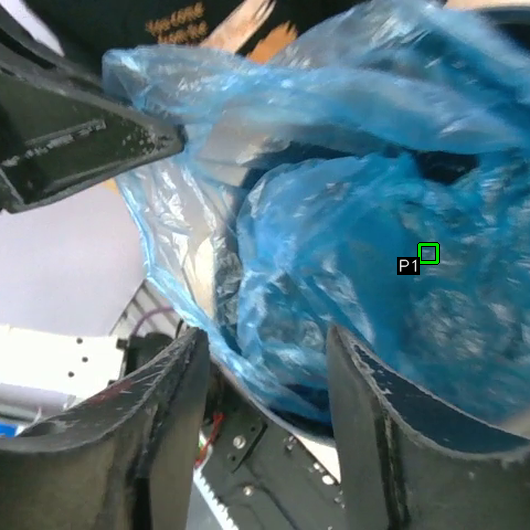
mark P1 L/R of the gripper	right
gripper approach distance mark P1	2.1 inches
